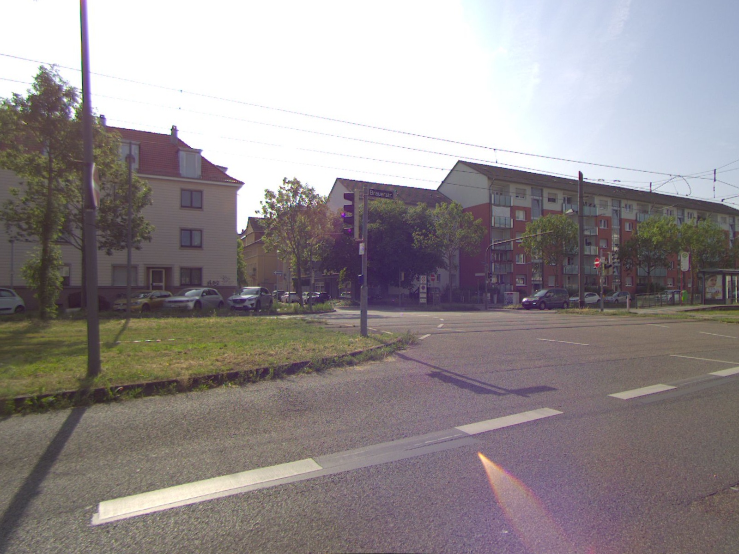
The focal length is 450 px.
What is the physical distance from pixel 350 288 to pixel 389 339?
141 feet

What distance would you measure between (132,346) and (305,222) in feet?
76.4

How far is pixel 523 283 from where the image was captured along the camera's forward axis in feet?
187

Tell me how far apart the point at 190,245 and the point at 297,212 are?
9.26 metres

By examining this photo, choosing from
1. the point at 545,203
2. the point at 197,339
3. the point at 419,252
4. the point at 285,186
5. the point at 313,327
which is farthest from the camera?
the point at 545,203

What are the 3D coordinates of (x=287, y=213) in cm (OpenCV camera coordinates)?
(-591, -437, 3311)

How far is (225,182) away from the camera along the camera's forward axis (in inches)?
1502

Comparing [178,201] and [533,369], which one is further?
[178,201]

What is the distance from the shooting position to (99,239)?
92.9ft

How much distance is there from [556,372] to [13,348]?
33.1 ft

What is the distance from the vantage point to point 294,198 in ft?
110

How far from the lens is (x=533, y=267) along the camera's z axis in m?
59.6

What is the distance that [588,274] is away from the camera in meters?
63.4

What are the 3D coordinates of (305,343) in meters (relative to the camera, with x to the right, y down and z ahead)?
(-1.28, 1.28, 9.14)

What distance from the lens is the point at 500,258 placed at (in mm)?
54652

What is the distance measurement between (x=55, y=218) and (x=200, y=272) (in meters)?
22.1

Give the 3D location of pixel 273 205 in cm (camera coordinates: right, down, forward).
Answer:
(-607, -435, 2889)

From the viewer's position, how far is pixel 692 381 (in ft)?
22.2

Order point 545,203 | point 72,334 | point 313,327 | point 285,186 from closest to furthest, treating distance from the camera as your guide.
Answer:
point 72,334, point 313,327, point 285,186, point 545,203

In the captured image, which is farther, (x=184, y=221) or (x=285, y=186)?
(x=184, y=221)

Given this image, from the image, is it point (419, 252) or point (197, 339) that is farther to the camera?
point (419, 252)

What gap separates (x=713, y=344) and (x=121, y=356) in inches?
508

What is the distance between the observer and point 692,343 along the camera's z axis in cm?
1093
